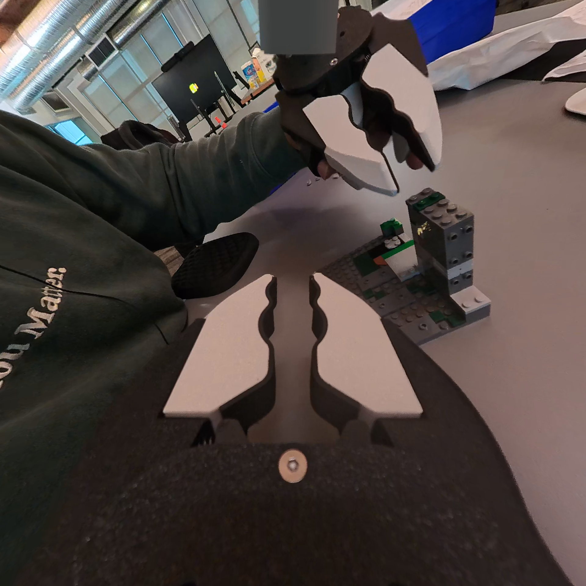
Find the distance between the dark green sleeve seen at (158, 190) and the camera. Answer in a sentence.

From where the picture was taken, the dark green sleeve seen at (158, 190) is about 35.3 cm away.

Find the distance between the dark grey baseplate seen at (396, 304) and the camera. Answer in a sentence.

From where the picture was taken, the dark grey baseplate seen at (396, 304) is about 19.7 cm away.

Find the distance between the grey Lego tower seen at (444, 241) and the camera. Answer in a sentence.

From where the picture was taken, the grey Lego tower seen at (444, 241) is about 13.8 cm away.

